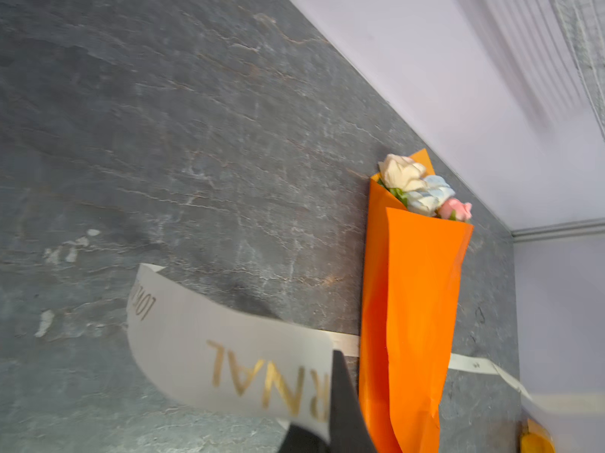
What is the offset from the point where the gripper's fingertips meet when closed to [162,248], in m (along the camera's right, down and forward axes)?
(-0.139, -0.031, 0.160)

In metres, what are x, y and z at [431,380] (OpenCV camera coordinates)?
(0.210, 0.233, 0.400)

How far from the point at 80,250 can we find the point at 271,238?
171mm

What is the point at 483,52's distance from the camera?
40.3 centimetres

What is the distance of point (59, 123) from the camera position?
23.0cm

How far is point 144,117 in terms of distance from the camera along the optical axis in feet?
0.87

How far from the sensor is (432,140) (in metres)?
0.57

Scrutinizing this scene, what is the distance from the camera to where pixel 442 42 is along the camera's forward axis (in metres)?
0.41

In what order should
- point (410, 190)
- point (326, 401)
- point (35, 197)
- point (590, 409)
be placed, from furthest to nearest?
point (590, 409) > point (410, 190) > point (35, 197) > point (326, 401)

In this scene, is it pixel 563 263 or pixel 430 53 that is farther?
pixel 563 263

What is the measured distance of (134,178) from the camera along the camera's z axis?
0.826ft

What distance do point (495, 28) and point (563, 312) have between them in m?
0.73

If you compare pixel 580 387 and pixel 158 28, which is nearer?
pixel 158 28

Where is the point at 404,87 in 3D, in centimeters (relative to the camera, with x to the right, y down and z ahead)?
(20.3, -25.8, 48.9)

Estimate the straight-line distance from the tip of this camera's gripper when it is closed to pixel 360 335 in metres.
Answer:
0.30

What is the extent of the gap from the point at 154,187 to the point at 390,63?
44.1cm

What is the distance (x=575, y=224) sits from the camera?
0.69 m

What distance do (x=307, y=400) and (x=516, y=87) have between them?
0.61 metres

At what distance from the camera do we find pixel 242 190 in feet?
1.00

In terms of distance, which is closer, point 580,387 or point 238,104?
point 238,104

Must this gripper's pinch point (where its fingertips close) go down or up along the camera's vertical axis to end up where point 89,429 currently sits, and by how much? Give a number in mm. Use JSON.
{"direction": "down", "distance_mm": 95}

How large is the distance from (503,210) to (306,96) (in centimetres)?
70.2

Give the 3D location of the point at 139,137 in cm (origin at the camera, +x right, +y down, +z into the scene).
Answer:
(-15.7, -8.1, 25.9)

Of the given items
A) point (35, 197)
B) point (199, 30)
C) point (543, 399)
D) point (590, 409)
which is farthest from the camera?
point (543, 399)

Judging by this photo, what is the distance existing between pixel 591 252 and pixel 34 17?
3.781 feet

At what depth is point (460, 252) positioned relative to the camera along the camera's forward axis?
18.33 inches

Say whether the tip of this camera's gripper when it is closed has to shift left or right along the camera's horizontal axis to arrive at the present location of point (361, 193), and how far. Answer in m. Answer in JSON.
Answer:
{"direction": "right", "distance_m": 0.093}
